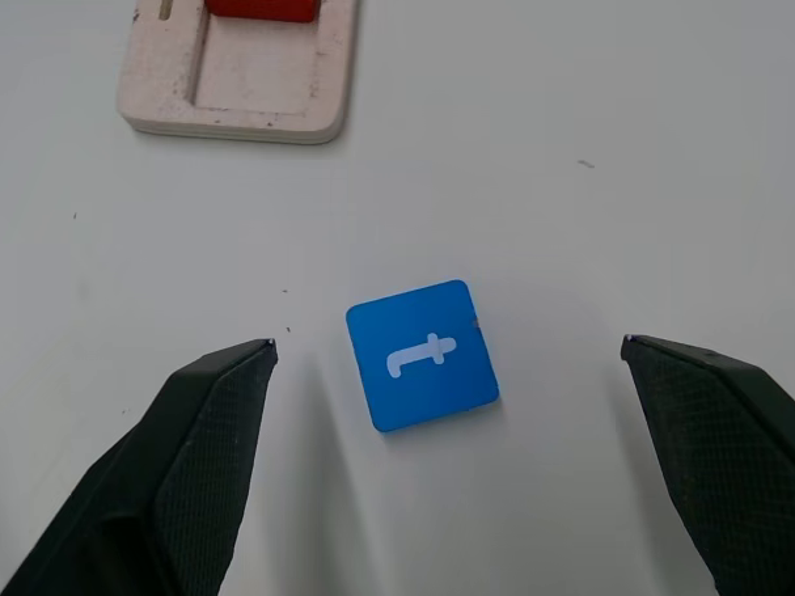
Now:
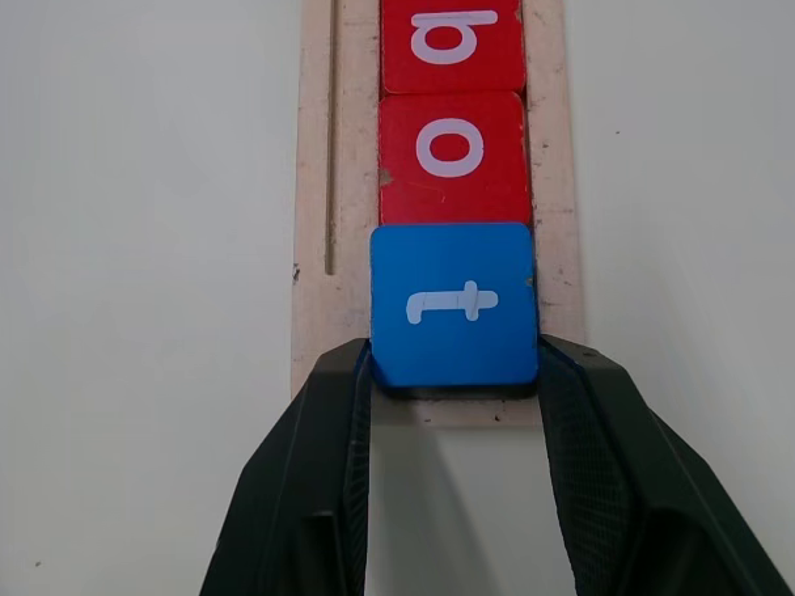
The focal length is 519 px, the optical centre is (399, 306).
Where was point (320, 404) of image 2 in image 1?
on the gripper
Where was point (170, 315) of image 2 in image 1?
[59, 47]
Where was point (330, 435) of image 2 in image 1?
on the gripper
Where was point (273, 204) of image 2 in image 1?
out of view
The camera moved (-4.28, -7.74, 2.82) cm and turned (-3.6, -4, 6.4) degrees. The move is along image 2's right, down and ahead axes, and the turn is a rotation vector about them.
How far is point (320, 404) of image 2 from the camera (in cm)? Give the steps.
Same point in image 1: it moves with the camera, so can't triangulate
Estimated depth: about 7.3 cm
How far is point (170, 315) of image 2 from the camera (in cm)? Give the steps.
Same point in image 1: (59, 47)
Lens distortion: small
Without the rotation = (59, 47) rotated by (3.6, 4, -6.4) degrees = (71, 55)
Parallax in y = 55 - 315 = -260 px
Pixels from centre = 55 - 306 = -251 px
Depth = (focal length * move down - pixels from centre * move ahead) / parallax = (519 * (-7.74) - (-251) * 2.82) / (-260) = (-4017.06 - (-707.82)) / (-260) = -3309.24 / (-260) = 12.7 cm
